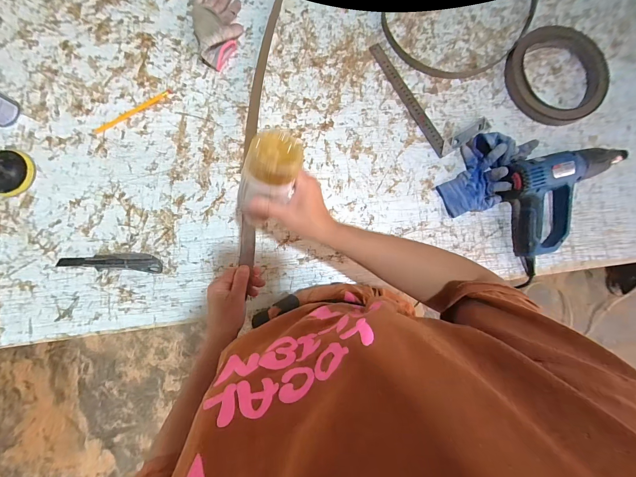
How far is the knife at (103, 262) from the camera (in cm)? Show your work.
Edges: (59, 259), (162, 266)
Real size across the line of sight: about 19.0 cm
Size in the image = sqrt((162 - 59)^2 + (266 - 259)^2) = 103 px
Focal length: about 280 px
Distance from the camera = focal length * real size / size in the image = 280 * 19.0 / 103 = 51.7 cm
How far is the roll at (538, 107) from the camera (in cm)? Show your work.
Edges: (504, 75), (609, 75)
Real size across the line of sight: about 22.9 cm
Size in the image = 609 - 504 = 105 px
Distance from the camera = focal length * real size / size in the image = 280 * 22.9 / 105 = 61.1 cm
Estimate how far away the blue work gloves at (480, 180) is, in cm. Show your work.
Edges: (507, 135), (454, 218)
Real size across the line of sight: about 19.9 cm
Size in the image = sqrt((507 - 454)^2 + (218 - 135)^2) = 98 px
Distance from the camera = focal length * real size / size in the image = 280 * 19.9 / 98 = 56.9 cm
